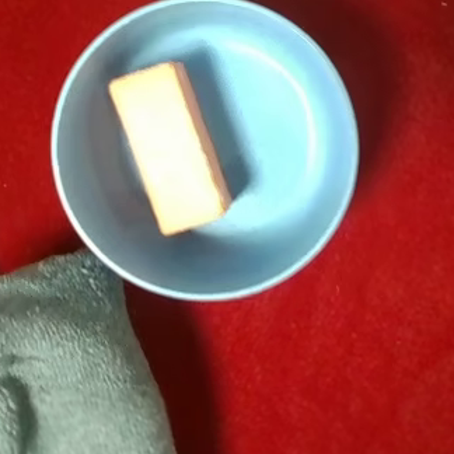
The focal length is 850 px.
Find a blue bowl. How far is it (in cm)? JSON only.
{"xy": [275, 102], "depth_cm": 36.6}
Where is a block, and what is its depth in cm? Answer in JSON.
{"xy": [156, 104], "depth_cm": 33.6}
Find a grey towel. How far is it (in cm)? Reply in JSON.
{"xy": [35, 419], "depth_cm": 32.0}
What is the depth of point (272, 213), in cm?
37.1
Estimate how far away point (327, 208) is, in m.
0.333
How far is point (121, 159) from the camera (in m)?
0.368
